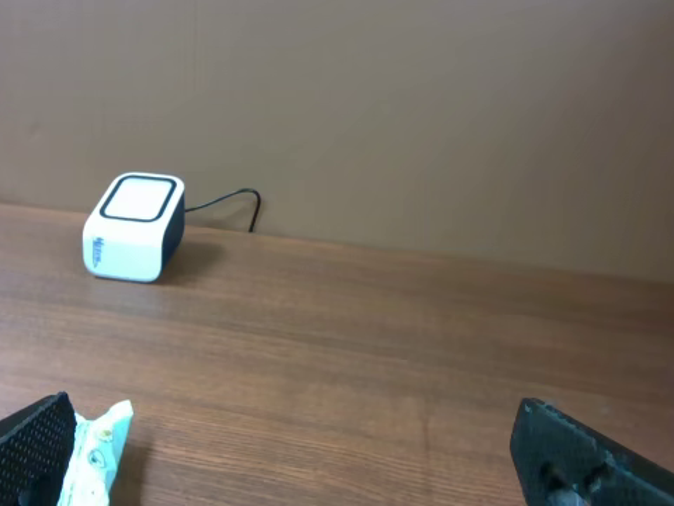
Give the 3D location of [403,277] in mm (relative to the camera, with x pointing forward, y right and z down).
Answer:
(568, 80, 30)

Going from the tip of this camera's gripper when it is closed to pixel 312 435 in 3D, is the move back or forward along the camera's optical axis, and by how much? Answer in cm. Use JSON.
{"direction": "forward", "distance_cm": 23.3}

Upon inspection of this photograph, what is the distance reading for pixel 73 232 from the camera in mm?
572

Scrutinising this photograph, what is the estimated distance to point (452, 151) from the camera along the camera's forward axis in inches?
22.89

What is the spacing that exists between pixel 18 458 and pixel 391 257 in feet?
1.83

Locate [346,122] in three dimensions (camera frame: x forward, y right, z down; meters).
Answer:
(0.573, 0.010, -0.162)

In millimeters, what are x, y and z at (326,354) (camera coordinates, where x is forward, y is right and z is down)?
(411, -10, 92)

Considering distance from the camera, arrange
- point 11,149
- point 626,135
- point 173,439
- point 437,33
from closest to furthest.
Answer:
1. point 173,439
2. point 437,33
3. point 626,135
4. point 11,149

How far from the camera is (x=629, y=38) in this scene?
52.1 centimetres

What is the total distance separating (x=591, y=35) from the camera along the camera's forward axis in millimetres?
521

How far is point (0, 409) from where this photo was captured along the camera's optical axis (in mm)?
304

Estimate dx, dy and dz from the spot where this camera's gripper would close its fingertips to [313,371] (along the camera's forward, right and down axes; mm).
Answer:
(295, -11, 67)

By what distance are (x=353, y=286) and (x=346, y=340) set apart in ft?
0.36

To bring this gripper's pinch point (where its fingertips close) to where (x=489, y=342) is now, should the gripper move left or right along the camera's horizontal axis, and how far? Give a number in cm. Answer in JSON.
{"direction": "right", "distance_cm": 15.8}

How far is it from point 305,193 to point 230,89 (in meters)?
0.16

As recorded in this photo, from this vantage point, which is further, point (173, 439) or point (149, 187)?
point (149, 187)

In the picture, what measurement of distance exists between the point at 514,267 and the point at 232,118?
422mm

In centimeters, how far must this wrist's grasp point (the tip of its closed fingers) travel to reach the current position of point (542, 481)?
4.8

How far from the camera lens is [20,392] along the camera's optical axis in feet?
1.05

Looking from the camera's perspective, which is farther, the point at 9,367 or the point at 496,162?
the point at 496,162

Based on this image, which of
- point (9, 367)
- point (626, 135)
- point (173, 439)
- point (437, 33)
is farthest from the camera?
point (626, 135)

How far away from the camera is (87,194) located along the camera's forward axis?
2.075 feet

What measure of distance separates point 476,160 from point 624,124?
0.543 ft

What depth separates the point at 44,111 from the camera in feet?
1.92

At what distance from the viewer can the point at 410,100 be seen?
21.96 inches

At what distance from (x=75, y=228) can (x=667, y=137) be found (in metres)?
0.74

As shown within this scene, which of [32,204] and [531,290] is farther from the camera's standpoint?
[32,204]
